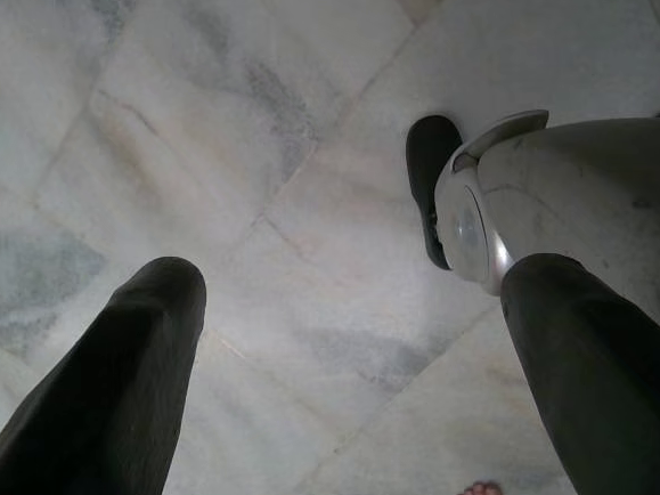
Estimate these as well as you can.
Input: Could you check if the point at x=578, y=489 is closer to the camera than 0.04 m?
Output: no
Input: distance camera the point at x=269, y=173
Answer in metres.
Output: 0.593 m
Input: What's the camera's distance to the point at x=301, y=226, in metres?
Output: 0.609 m
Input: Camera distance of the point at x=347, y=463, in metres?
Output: 0.695 m
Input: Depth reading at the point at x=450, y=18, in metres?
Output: 0.532 m
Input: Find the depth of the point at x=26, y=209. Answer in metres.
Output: 0.638 m
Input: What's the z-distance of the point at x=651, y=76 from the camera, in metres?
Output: 0.528 m
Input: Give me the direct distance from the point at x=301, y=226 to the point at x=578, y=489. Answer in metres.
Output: 0.542 m
